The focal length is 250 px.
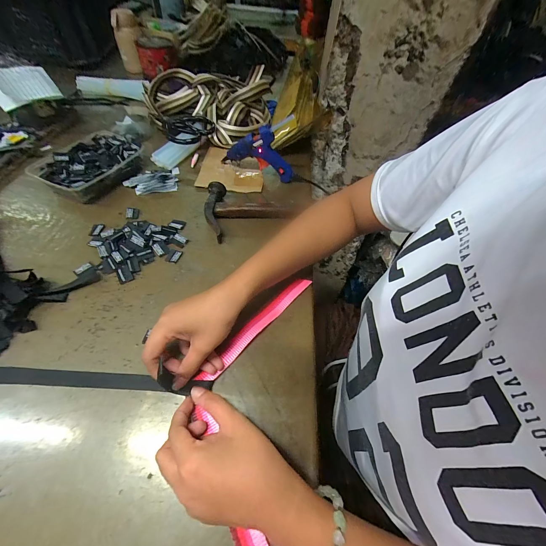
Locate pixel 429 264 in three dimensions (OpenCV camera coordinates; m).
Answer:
(0.130, -0.007, 0.213)

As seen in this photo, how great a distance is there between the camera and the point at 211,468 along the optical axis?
0.195 metres

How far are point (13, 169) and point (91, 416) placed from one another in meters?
0.512

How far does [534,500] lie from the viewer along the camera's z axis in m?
0.122

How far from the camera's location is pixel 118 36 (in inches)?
30.30

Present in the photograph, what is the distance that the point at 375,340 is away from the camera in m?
0.238

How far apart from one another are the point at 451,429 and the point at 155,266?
373 mm

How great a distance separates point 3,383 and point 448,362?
42.4 cm

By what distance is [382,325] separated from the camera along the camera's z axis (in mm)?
234

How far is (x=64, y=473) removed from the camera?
0.235m

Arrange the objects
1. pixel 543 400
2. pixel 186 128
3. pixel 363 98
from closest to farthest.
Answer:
pixel 543 400, pixel 363 98, pixel 186 128

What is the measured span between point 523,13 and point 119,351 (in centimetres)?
71.2

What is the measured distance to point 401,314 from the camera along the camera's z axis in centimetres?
22.0

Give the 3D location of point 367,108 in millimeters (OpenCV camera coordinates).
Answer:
(171, -298, 462)

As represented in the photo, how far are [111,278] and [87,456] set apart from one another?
0.210 meters

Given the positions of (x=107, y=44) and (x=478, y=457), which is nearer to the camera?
(x=478, y=457)

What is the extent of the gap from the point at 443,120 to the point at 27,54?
1173 mm

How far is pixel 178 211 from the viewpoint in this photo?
45.6 cm

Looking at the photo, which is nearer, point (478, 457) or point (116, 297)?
point (478, 457)

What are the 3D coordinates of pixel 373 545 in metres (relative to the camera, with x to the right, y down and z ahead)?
(0.076, 0.207, 0.194)

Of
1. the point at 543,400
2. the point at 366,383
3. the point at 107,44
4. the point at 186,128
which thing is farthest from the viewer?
the point at 107,44

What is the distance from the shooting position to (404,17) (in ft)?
1.221
